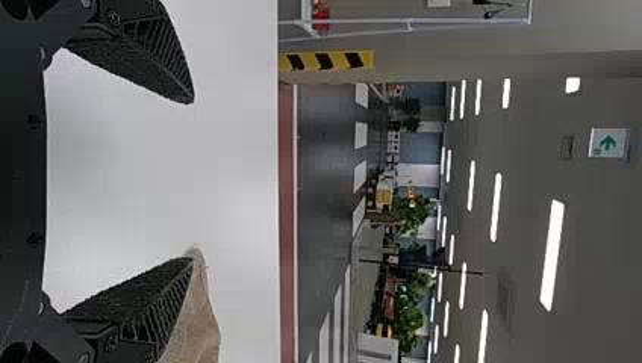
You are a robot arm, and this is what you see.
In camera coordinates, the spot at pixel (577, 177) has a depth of 3.28 meters.
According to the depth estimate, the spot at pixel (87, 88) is 0.24 meters from the camera.
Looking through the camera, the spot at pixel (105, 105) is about 0.25 meters away.
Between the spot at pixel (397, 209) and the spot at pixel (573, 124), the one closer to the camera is the spot at pixel (573, 124).
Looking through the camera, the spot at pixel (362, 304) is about 7.89 meters away.
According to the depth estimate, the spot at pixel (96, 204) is 0.25 meters from the camera.
